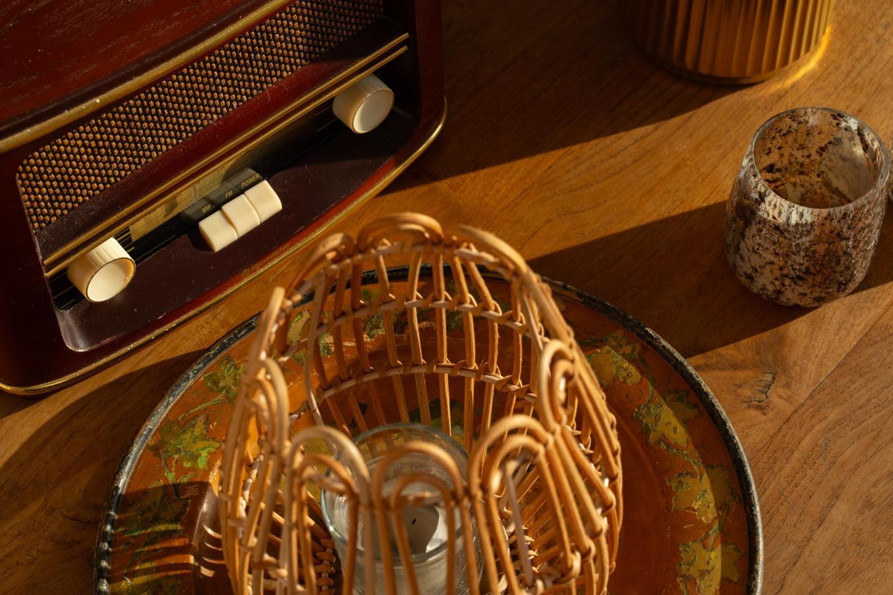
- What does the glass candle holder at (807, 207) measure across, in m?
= 0.072
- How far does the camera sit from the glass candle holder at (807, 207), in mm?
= 750
